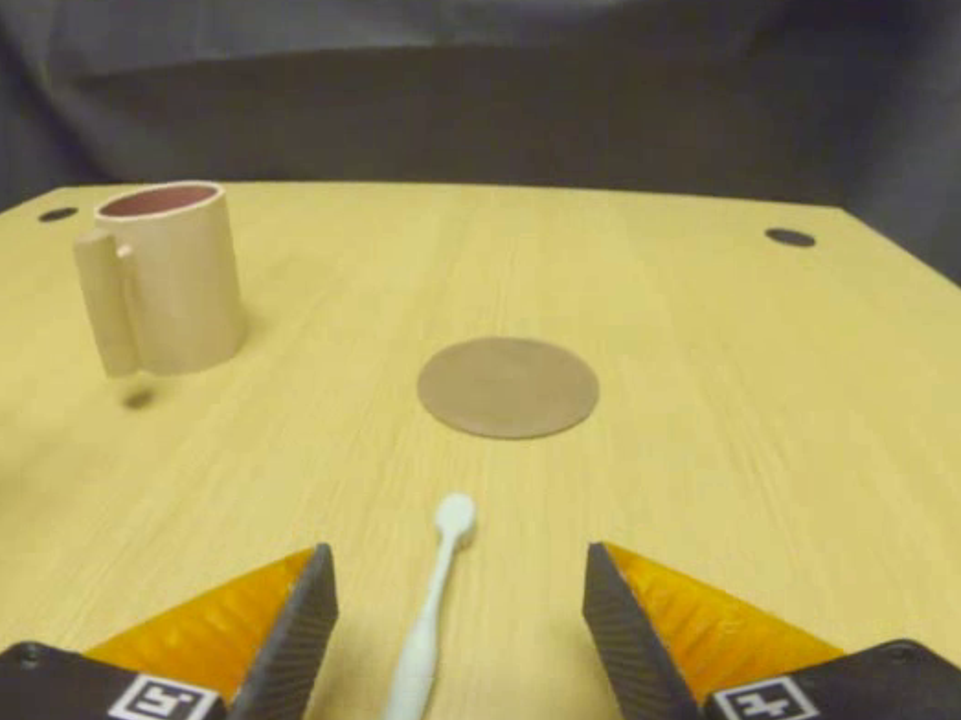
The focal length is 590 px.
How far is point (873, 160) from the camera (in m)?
0.598
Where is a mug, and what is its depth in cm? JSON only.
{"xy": [164, 278], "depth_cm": 28.0}
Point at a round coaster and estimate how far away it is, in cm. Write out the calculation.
Position in the image: (508, 386)
Edge pixels: (418, 388), (598, 388)
Span in pixels = 598 − 418 = 180 px
Actual span ≈ 9.4 cm
Depth = focal length × actual span / span in pixels = 590 × 9.4 / 180 = 30.8 cm
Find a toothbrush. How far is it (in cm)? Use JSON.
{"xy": [403, 704], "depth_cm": 13.2}
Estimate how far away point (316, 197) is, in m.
0.667
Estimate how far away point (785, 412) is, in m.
0.275
